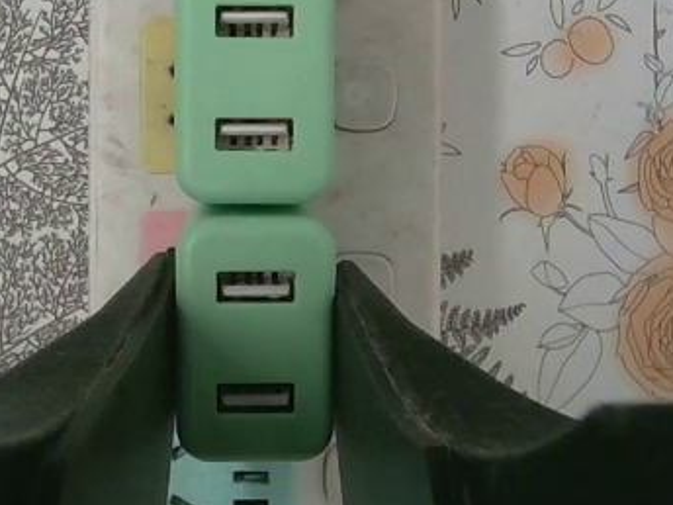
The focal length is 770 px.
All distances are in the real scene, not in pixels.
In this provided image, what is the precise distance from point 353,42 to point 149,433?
3.88 inches

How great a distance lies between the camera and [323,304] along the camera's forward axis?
12.4 centimetres

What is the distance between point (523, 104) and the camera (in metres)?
0.202

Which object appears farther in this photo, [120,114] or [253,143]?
[120,114]

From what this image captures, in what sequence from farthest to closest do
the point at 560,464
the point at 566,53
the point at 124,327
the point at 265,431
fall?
the point at 566,53 > the point at 265,431 > the point at 124,327 > the point at 560,464

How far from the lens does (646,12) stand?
203 millimetres

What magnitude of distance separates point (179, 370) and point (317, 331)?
0.075ft

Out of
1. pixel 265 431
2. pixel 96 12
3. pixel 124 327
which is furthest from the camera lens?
pixel 96 12

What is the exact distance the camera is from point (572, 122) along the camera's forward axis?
0.669ft

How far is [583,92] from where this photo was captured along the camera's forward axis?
20.4cm

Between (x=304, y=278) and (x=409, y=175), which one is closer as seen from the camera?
(x=304, y=278)

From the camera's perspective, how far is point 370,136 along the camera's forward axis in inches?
6.59

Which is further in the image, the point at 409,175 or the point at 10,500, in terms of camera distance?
the point at 409,175

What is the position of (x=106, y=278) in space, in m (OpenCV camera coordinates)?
(-0.050, 0.006, 0.165)

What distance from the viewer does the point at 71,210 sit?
192 mm

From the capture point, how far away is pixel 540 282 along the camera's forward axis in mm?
208

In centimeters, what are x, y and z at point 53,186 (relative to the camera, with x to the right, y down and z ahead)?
(-7.3, -1.7, 19.1)

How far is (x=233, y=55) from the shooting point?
11.7 cm

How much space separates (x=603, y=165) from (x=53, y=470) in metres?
0.181

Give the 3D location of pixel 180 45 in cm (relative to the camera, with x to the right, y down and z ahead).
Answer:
(-2.5, -3.2, 11.7)

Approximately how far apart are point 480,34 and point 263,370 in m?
0.117

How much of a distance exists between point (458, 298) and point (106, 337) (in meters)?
0.123

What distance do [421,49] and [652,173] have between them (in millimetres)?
79
